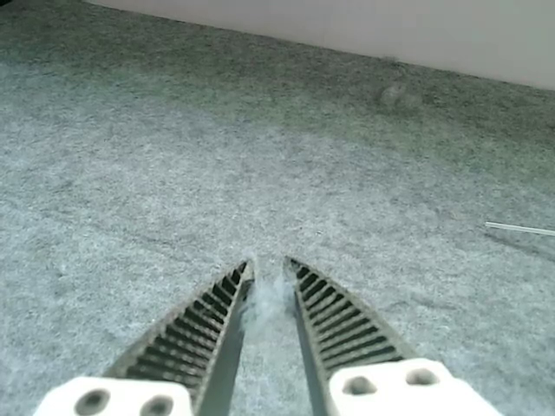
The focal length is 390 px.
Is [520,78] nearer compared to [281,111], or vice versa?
[281,111]

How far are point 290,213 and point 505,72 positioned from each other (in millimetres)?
291

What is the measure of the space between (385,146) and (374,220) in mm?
84

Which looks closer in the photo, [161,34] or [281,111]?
[281,111]

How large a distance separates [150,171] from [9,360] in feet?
0.472

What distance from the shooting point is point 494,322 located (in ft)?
0.711

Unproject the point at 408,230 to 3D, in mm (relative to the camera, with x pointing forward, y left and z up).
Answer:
(258, -86, -15)

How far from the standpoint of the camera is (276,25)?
0.432 meters

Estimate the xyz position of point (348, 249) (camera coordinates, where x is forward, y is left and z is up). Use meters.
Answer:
(0.245, -0.044, -0.025)

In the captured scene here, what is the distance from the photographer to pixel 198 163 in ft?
0.962

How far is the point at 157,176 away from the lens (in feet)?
0.921

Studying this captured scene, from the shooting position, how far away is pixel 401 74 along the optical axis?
39.9cm

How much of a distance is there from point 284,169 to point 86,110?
17.8cm

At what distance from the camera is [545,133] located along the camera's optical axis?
34.0 centimetres

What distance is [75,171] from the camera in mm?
281

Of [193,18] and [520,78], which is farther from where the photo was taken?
[193,18]

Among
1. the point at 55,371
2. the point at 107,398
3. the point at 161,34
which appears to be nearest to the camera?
the point at 107,398

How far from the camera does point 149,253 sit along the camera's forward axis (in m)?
0.236

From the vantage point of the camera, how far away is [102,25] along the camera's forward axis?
441mm

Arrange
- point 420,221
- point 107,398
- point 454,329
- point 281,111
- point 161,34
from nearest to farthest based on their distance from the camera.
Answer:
point 107,398 < point 454,329 < point 420,221 < point 281,111 < point 161,34

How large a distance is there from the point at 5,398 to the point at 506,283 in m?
0.270

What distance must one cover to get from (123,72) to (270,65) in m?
0.143

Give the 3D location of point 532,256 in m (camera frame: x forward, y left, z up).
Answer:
(0.249, -0.161, -0.030)
